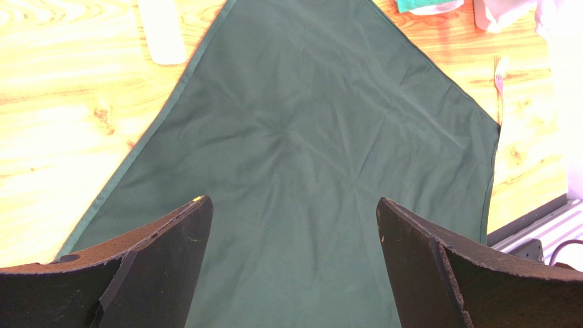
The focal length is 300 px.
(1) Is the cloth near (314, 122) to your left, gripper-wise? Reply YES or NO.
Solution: NO.
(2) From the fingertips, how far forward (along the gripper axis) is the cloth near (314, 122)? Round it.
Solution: The approach depth from the fingertips to the cloth near (314, 122) is about 8 inches.
